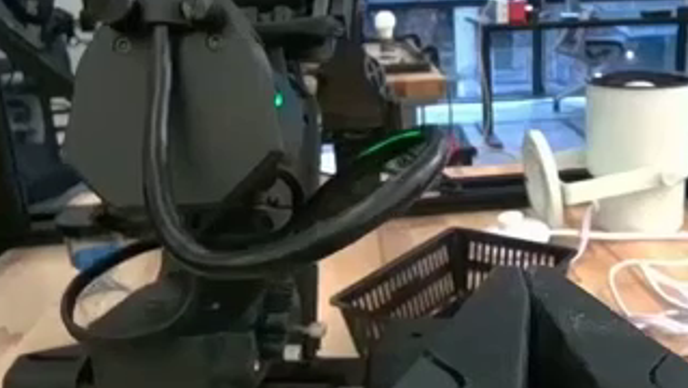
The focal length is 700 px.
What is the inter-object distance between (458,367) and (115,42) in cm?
20.1

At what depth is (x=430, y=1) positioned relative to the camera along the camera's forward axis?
4434 mm

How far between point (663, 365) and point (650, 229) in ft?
2.041

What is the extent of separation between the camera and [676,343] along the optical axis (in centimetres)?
43.6

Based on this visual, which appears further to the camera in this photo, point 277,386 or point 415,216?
point 415,216

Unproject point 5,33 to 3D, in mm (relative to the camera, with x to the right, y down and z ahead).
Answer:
(-312, -151, 717)

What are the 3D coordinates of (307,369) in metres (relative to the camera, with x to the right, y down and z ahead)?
(-0.013, 0.071, 0.292)

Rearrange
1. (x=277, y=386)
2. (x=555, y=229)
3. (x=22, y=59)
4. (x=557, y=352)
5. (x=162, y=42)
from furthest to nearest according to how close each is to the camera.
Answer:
(x=22, y=59), (x=555, y=229), (x=277, y=386), (x=162, y=42), (x=557, y=352)

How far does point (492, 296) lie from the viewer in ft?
0.296

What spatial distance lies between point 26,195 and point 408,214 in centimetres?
38.9

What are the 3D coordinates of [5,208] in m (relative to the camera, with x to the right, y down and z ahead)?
(-0.329, 0.014, 0.761)

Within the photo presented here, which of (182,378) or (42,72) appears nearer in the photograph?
(182,378)

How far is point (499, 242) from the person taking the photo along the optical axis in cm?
53.8

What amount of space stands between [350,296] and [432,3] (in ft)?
13.794

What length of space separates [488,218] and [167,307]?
503 mm

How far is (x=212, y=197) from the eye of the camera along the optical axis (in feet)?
0.736

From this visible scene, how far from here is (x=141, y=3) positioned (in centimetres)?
23.0

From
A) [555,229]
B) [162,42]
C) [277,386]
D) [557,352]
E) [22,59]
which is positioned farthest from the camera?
[22,59]

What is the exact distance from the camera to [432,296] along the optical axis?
536 mm

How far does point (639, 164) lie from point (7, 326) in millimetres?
548

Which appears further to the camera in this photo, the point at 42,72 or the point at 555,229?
the point at 42,72

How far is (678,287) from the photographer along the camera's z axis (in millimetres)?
501

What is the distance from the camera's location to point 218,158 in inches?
8.86
